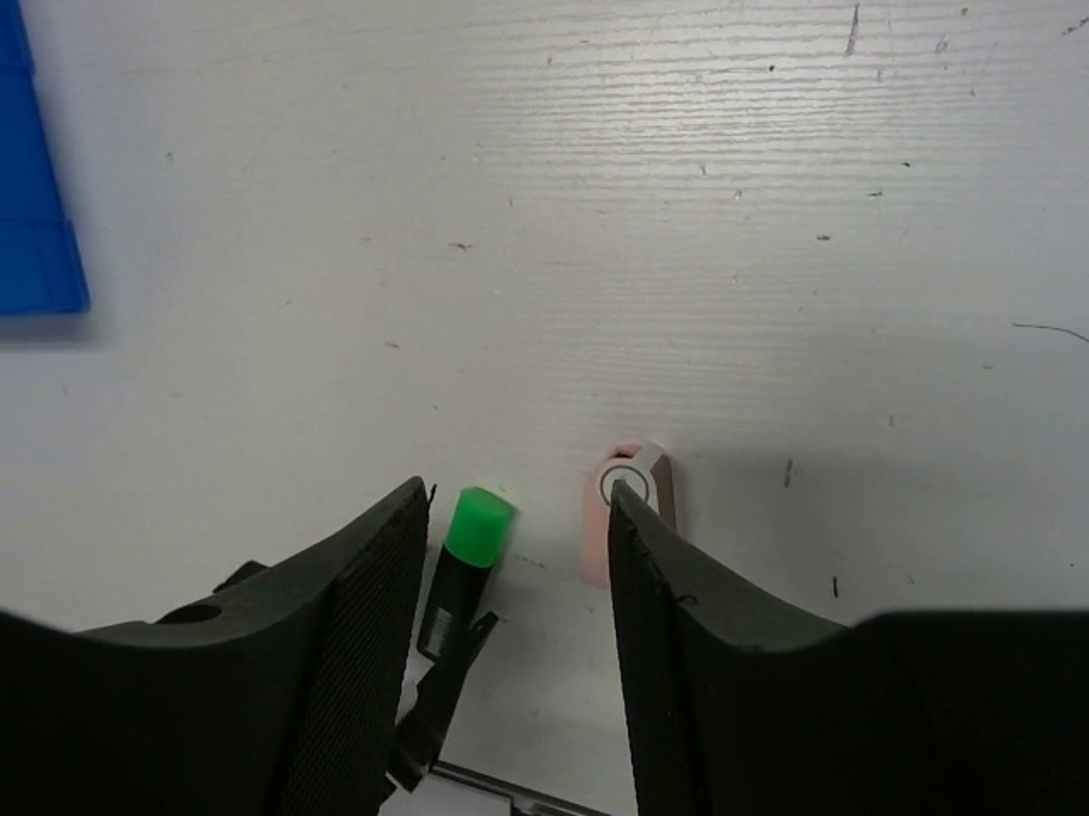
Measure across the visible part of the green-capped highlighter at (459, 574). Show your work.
Physical size ~ 2.7 cm
Edge pixels: (435, 566), (485, 583)
Apparent size = sqrt((485 - 435)**2 + (583 - 566)**2) = 53 px
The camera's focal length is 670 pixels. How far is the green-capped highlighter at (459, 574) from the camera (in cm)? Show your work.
Depth = focal length * physical size / apparent size = 670 * 2.7 / 53 = 34.1 cm
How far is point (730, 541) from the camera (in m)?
0.290
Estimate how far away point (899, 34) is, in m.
0.221
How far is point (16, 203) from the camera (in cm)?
36.4
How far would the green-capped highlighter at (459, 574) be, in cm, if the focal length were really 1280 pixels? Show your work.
Depth = focal length * physical size / apparent size = 1280 * 2.7 / 53 = 65.2 cm
